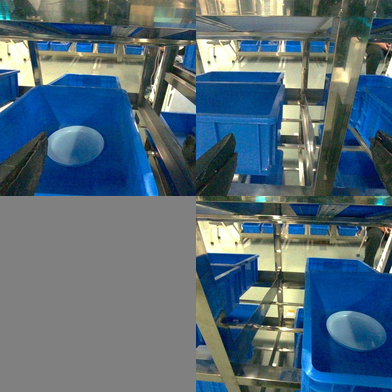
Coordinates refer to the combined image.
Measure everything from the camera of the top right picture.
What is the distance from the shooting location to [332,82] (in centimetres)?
22.1

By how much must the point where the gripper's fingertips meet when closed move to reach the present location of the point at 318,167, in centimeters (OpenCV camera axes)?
(4.0, 10.4, 20.5)

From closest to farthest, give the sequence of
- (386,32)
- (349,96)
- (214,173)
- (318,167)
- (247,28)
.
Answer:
(214,173)
(349,96)
(318,167)
(247,28)
(386,32)

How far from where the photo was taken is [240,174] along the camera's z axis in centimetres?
43.3

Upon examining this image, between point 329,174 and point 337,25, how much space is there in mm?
264

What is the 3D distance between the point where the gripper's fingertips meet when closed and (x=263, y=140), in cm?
30.4

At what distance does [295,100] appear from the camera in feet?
3.522

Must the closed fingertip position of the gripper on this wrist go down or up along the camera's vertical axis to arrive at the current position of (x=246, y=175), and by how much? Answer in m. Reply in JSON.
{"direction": "down", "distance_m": 0.186}

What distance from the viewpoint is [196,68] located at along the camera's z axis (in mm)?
985

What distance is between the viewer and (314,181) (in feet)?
1.121

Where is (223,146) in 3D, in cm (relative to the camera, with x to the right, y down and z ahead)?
(-3.6, 2.4, 8.1)

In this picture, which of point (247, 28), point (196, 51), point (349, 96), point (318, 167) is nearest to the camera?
point (349, 96)

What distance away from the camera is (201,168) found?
68 mm

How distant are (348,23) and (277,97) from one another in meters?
0.344

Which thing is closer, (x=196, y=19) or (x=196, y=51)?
(x=196, y=19)

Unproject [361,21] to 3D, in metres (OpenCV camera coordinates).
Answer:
(0.073, -0.083, 0.181)

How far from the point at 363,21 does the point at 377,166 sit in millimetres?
152

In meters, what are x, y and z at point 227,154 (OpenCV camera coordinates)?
(-0.035, 0.030, 0.085)

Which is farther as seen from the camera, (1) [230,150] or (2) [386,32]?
(2) [386,32]

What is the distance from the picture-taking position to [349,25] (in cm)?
18.3

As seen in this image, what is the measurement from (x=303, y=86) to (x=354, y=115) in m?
0.447

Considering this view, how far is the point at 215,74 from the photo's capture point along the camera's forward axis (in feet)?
3.321

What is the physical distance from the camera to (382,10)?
0.177 metres

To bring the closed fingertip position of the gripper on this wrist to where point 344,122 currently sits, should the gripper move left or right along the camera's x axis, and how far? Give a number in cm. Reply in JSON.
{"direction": "right", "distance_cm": 7.1}

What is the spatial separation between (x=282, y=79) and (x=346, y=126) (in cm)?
63.3

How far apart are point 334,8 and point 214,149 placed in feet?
0.565

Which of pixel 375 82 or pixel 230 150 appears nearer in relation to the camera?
pixel 230 150
